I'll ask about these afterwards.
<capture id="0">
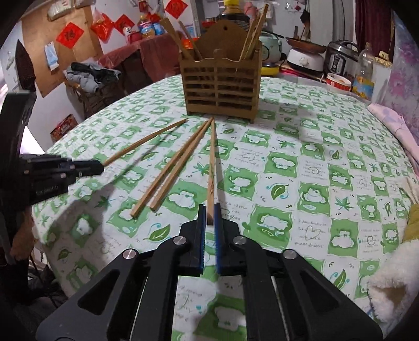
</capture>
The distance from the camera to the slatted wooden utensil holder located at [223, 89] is 26 cm.
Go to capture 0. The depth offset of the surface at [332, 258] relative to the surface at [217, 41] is -14 cm.
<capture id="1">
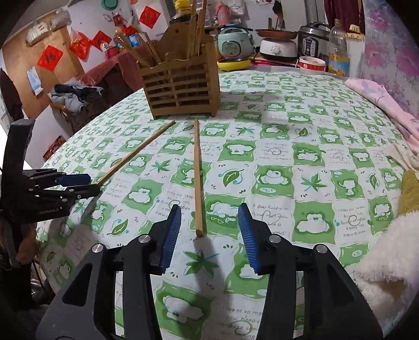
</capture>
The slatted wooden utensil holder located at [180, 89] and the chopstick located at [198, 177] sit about 18 cm from each other.
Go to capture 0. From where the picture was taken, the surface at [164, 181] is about 19 cm away.
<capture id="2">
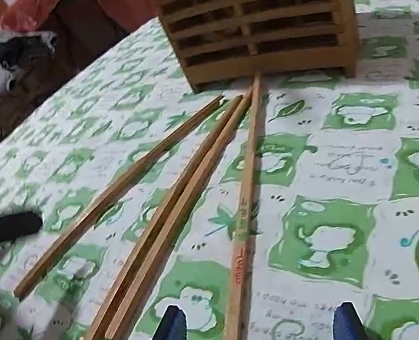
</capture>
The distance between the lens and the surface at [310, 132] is 20 cm.
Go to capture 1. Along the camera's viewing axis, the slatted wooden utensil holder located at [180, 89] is 27 cm out.
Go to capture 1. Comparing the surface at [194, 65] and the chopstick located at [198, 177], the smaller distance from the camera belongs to the chopstick located at [198, 177].
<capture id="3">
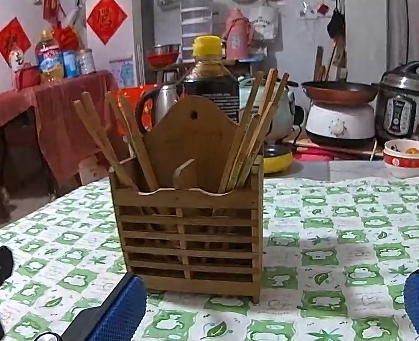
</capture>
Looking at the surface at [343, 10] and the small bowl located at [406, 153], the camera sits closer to the small bowl located at [406, 153].
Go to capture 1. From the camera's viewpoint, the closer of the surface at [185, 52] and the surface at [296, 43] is the surface at [185, 52].
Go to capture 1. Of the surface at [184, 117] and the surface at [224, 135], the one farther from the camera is the surface at [184, 117].
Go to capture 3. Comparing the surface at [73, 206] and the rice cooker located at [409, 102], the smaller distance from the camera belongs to the surface at [73, 206].
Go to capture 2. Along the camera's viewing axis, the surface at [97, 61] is 60 cm out.
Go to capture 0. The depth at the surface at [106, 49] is 153 cm.
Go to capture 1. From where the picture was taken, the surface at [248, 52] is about 76 cm away.
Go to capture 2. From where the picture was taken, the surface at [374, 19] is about 30 cm away.
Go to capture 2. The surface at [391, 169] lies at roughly 16 cm from the camera.
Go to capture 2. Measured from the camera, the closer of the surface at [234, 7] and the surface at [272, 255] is the surface at [272, 255].
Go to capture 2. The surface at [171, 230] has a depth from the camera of 19 cm.
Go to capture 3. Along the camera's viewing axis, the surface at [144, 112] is 118 cm out.
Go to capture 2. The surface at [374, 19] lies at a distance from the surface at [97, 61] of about 47 cm.
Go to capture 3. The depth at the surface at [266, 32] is 223 cm.
